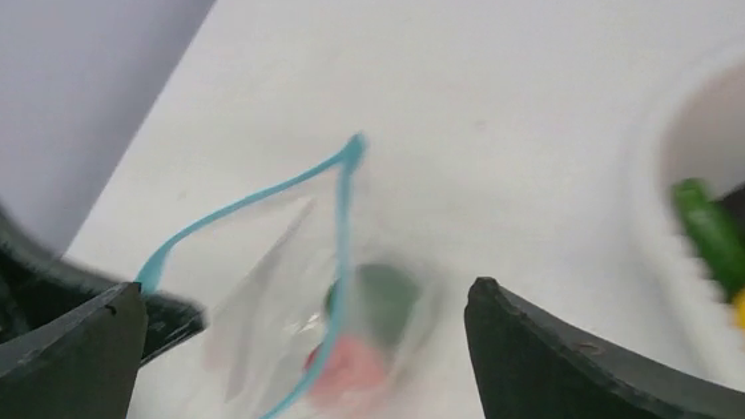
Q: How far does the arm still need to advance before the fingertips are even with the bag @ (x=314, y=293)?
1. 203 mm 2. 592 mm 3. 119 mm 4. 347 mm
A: 1. 203 mm
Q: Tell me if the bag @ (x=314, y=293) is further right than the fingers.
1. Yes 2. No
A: 1. Yes
